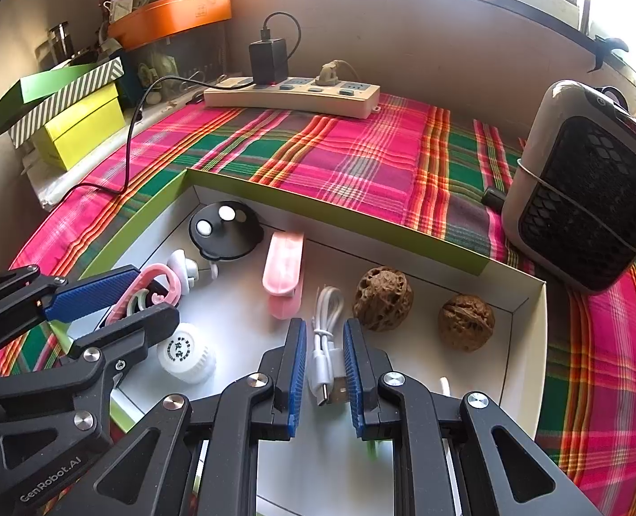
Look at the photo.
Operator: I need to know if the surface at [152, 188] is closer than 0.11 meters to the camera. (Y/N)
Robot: N
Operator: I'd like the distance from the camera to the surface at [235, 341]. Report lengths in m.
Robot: 0.132
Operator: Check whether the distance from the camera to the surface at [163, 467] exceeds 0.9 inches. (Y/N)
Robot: Y
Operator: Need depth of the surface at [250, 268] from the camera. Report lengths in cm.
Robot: 15.9
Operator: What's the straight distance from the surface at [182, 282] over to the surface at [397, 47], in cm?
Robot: 44.9
